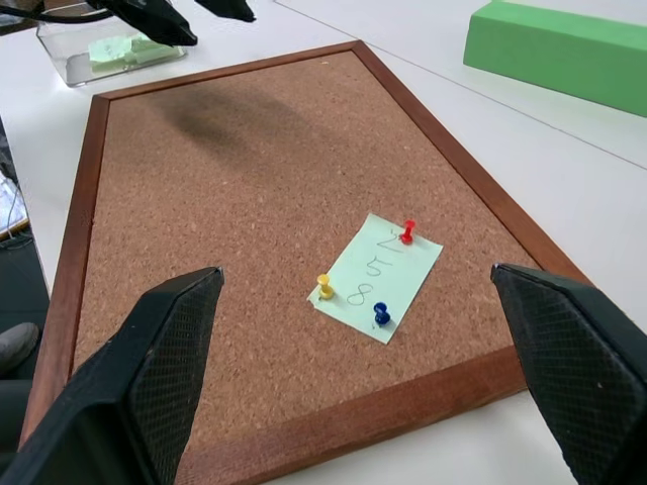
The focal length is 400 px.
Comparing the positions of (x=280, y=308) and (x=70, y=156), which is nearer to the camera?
(x=280, y=308)

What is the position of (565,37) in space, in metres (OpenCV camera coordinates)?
(0.211, -0.174, 0.337)

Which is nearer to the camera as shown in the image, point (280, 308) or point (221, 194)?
point (280, 308)

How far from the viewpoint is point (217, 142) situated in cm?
33.0

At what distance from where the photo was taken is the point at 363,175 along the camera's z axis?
0.287 meters

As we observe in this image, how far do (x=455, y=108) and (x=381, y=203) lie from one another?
0.151 m

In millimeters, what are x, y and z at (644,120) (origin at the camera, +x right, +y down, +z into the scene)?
(266, -98, 321)

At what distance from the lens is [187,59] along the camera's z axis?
1.536 feet

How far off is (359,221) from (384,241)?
0.024 meters

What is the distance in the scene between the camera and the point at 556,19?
13.96 inches

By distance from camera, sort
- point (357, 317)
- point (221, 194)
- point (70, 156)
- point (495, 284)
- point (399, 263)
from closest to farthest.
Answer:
1. point (495, 284)
2. point (357, 317)
3. point (399, 263)
4. point (221, 194)
5. point (70, 156)

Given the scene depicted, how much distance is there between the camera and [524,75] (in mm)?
375

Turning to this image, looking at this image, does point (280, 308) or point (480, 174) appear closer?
point (280, 308)

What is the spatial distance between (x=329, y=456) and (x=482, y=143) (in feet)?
0.843

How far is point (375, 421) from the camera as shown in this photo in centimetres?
17.2

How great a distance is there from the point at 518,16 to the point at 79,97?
436mm

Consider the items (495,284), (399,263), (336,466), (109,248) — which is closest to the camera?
(495,284)

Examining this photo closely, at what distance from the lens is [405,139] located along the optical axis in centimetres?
31.2

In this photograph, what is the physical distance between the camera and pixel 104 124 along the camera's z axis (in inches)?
14.14

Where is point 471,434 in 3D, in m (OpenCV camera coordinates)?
(0.066, 0.084, 0.170)

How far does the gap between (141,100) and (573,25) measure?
40.4cm

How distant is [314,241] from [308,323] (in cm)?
5.8

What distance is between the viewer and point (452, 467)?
6.42 inches
